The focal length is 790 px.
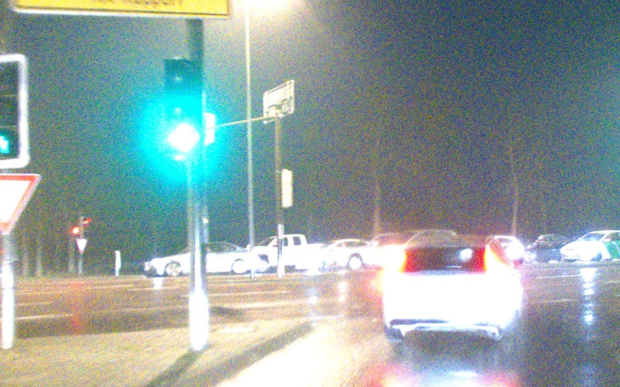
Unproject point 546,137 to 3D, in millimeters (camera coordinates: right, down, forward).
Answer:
(19181, -4321, 63623)

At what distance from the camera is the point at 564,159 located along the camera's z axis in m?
63.1

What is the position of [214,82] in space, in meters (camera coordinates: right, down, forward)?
(-1.18, -1.32, 10.07)

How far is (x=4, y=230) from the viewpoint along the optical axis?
33.5 ft

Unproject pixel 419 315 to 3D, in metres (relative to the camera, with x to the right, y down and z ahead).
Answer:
(1.38, 1.47, 9.93)

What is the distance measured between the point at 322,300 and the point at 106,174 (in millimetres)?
34355

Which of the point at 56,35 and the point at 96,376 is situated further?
the point at 56,35

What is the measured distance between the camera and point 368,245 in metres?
34.0

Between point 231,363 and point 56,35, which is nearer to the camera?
point 231,363

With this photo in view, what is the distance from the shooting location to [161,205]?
5499 cm

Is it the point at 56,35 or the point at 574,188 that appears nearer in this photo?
the point at 56,35

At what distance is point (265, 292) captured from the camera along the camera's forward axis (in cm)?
2087

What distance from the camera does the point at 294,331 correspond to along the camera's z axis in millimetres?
11537

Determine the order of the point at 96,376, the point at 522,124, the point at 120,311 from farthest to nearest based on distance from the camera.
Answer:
the point at 522,124, the point at 120,311, the point at 96,376

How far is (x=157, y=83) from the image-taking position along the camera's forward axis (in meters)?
9.74

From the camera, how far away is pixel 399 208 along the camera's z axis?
60032 millimetres

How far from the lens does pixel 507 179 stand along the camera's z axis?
5200cm

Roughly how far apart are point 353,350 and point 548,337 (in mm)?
3158

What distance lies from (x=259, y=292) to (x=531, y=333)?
33.4 feet

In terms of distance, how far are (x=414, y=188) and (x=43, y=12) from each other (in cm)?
5394

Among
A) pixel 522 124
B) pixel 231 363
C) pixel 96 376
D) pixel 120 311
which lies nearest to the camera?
pixel 96 376

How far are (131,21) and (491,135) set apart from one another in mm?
44441

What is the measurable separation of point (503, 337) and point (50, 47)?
21.2ft
